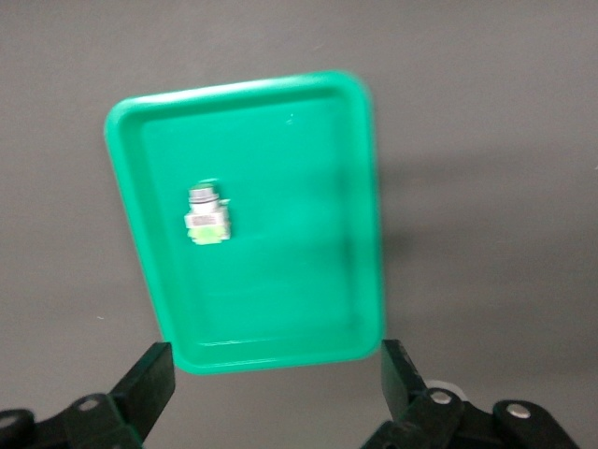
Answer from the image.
Ranking the spot at pixel (x=23, y=276) and the spot at pixel (x=564, y=74) by distance from the camera, which comes out farther? Reply in plain English. When the spot at pixel (x=23, y=276) and the spot at pixel (x=564, y=74) are compared by camera distance, the farther is the spot at pixel (x=23, y=276).
quick q: the spot at pixel (x=269, y=180) under 70 centimetres from the cam? (yes/no) Yes
What is the distance between the spot at pixel (x=269, y=180) and the spot at pixel (x=564, y=74), measured point to point? Roughly is fine. Reply in plain English. The segment joining the spot at pixel (x=269, y=180) and the spot at pixel (x=564, y=74) has a length of 32 centimetres.
Roughly how far is the spot at pixel (x=143, y=102) from the spot at pixel (x=23, y=276) in the actual scene? Roughly is fine. Reply in plain English. Going straight from the spot at pixel (x=143, y=102) to the spot at pixel (x=23, y=276) covers 28 centimetres.
how far away is the spot at pixel (x=558, y=118) from the camera in this shot
Roughly is fine. Reply in plain English. The spot at pixel (x=558, y=118) sits 38 centimetres from the camera.
Between the spot at pixel (x=60, y=372) and the spot at pixel (x=77, y=45), what's the distance? Roughly is fine. Reply in plain English. The distance separating the spot at pixel (x=60, y=372) and the spot at pixel (x=77, y=45) is roughly 42 centimetres.
